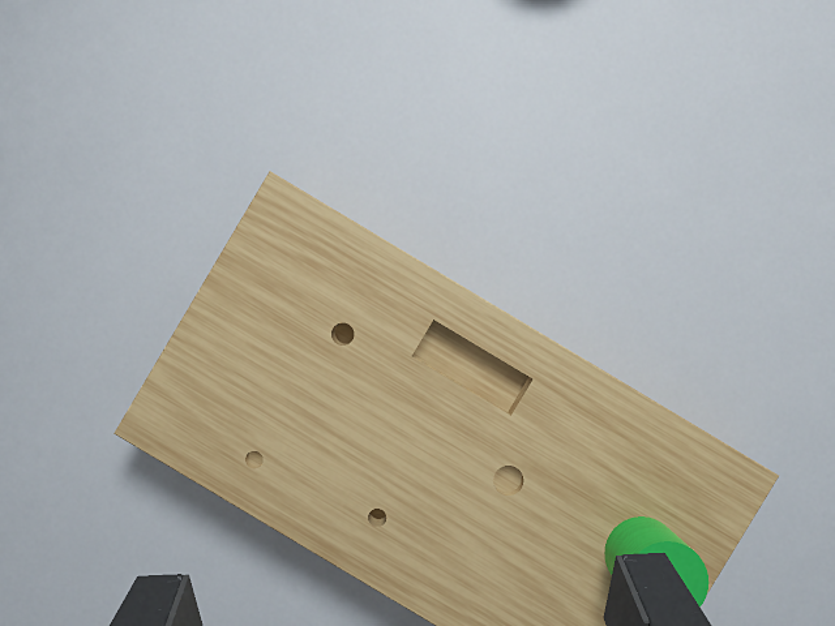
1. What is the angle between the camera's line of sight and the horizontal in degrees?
89°
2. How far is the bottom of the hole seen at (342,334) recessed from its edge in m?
0.01 m
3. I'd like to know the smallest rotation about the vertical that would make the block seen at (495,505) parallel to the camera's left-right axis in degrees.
31°
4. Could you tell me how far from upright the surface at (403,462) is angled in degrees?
90°
